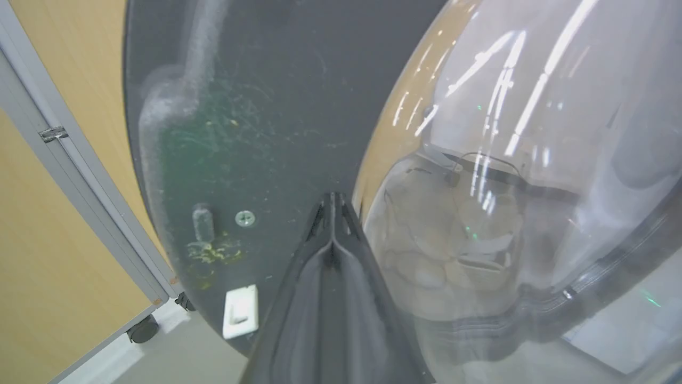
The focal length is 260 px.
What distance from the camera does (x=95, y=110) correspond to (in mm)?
434

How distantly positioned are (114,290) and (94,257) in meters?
0.107

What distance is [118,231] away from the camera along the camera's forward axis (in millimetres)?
533

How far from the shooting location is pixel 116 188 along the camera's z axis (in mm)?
502

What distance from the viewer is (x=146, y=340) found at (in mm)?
659

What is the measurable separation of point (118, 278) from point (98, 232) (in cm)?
13.1

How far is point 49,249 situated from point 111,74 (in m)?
0.354

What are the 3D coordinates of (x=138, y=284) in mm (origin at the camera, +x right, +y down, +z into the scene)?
(-479, 236, 606)

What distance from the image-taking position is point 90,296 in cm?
54.7

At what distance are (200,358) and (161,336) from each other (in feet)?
0.521

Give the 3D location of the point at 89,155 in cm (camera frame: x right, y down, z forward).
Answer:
(-45.2, -5.6, 45.5)

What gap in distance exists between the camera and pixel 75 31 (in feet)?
1.253

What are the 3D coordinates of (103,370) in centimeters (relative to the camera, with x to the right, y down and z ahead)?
(-58.2, 45.7, 60.4)

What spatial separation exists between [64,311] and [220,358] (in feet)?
1.134

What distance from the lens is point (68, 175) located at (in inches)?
17.59

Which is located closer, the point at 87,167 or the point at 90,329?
the point at 87,167

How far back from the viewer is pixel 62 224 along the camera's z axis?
1.531 feet

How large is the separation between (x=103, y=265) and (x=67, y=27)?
18.09 inches

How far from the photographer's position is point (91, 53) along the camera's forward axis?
15.90 inches
